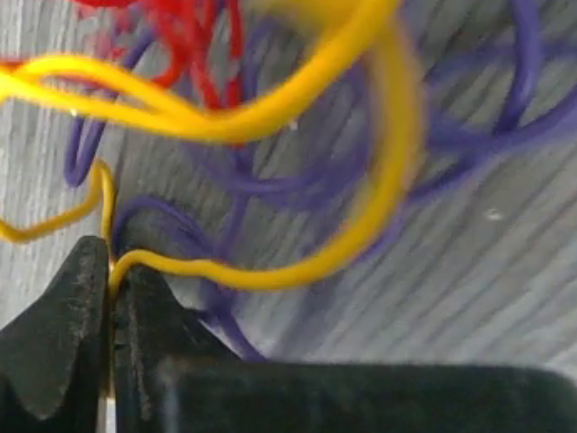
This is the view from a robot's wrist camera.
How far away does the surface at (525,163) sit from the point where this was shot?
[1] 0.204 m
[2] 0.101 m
2
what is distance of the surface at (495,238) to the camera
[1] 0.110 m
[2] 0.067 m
1
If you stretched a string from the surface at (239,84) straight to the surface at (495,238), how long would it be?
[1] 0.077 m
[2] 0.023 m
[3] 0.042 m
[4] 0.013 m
3
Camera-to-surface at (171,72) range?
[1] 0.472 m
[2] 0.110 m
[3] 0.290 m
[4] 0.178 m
2
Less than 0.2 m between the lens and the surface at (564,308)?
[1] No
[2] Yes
2
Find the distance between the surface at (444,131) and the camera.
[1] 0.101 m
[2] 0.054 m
1
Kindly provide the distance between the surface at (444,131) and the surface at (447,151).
0.003 m.
